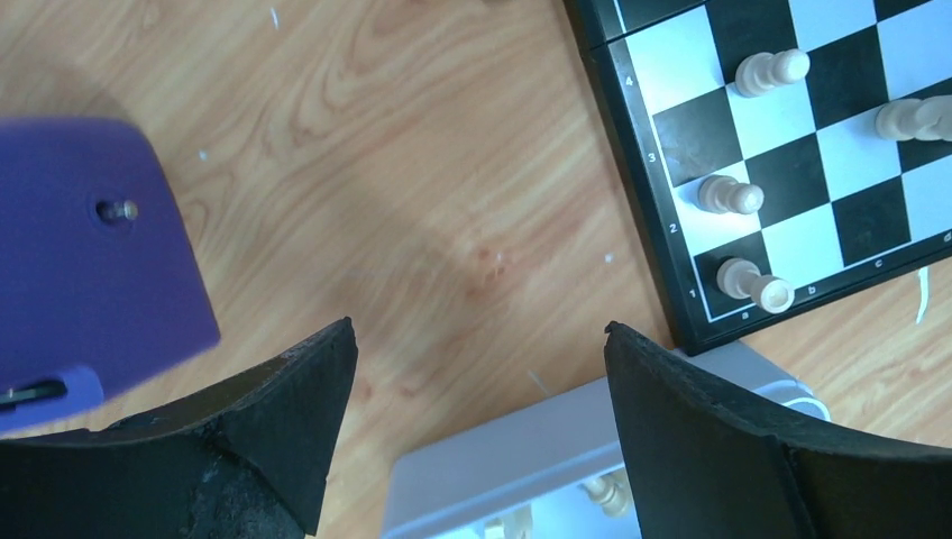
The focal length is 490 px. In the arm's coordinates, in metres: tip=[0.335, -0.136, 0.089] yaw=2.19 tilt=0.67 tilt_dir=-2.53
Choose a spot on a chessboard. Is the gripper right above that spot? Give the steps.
Chessboard: pixel (848, 229)
Where the gripper would land: (478, 275)
Offset right in the image ≈ 0.162 m
Offset up in the image ≈ 0.026 m
Image right, in the arm's axes = (cos(yaw), sin(yaw)) = (cos(2.19), sin(2.19)) = (-0.580, 0.814)
Image up, in the arm's axes = (-sin(yaw), cos(yaw)) = (-0.814, -0.580)
Move = offset right × image right + offset up × image up = 0.162 × (-0.580, 0.814) + 0.026 × (-0.814, -0.580) = (-0.115, 0.117) m
Target = tip + move = (0.335, -0.136) + (-0.115, 0.117) = (0.220, -0.019) m
Length of the move = √((-0.115)² + 0.117²) = 0.164 m
Lined up (within 0.02 m)? 0.164 ≥ 0.02, so no
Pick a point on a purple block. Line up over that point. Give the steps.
Purple block: pixel (107, 317)
Where the gripper would land: (478, 275)
Offset right in the image ≈ -0.128 m
Offset up in the image ≈ -0.004 m
Image right, in the arm's axes = (cos(yaw), sin(yaw)) = (cos(2.19), sin(2.19)) = (-0.580, 0.814)
Image up, in the arm's axes = (-sin(yaw), cos(yaw)) = (-0.814, -0.580)
Move = offset right × image right + offset up × image up = -0.128 × (-0.580, 0.814) + (-0.004) × (-0.814, -0.580) = (0.077, -0.102) m
Target = tip + move = (0.335, -0.136) + (0.077, -0.102) = (0.412, -0.238) m
Length of the move = √(0.077² + (-0.102)²) = 0.128 m
Lined up before moving (within 0.02 m)? 0.128 ≥ 0.02, so no
